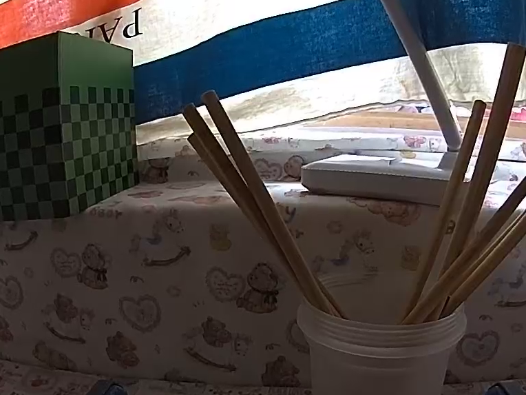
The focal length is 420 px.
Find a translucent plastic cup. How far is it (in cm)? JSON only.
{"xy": [377, 379], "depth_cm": 20.7}
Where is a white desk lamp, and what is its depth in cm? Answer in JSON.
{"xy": [419, 180], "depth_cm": 27.0}
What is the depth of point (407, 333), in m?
0.20
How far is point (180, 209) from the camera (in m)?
0.28
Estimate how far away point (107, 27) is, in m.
0.36
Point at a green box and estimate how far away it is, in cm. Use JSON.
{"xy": [25, 130], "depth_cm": 24.0}
